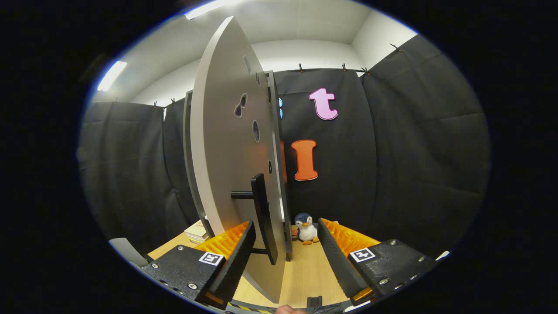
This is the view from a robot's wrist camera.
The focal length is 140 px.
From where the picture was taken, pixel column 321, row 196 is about 1.001 metres away.
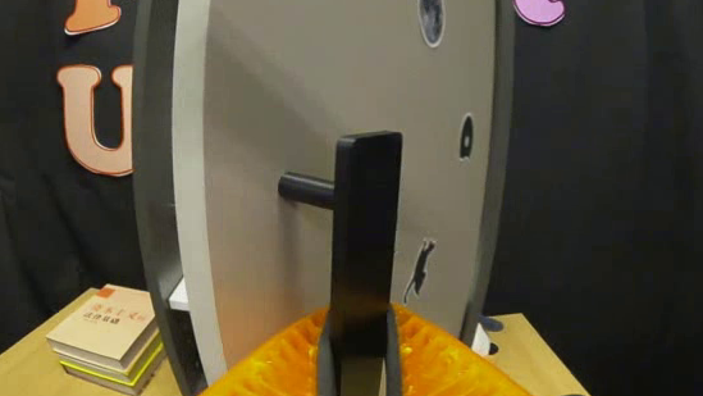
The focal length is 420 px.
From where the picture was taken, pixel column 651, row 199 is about 0.998 metres away.
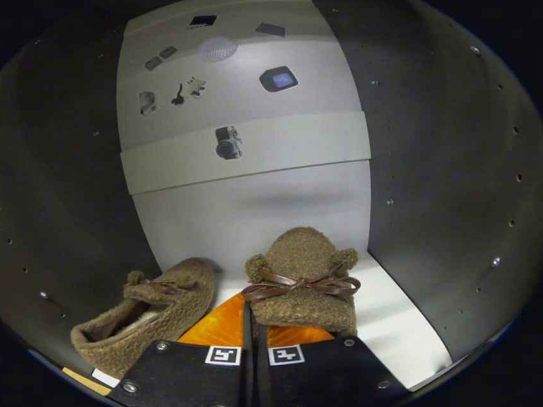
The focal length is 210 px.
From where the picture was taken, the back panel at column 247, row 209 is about 0.263 metres away.
